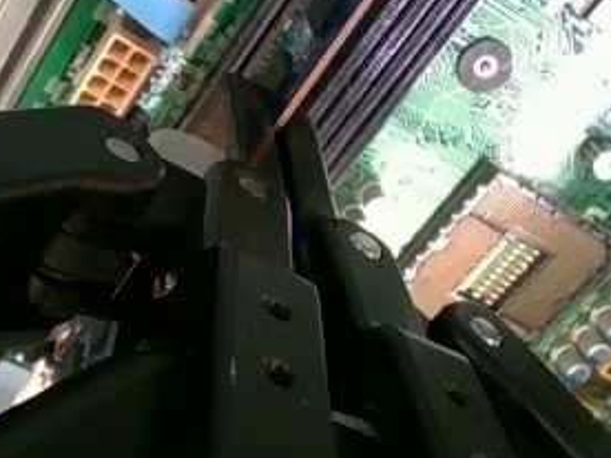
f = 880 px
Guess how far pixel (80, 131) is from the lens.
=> 10.8 centimeters, roughly.
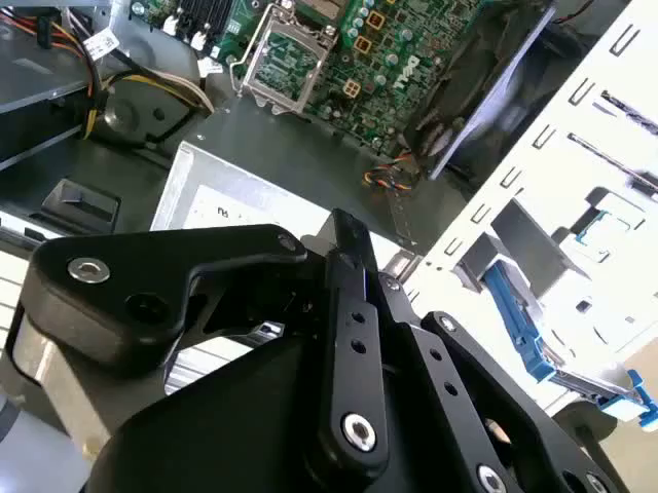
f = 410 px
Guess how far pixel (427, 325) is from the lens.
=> 11.3 centimeters, roughly.
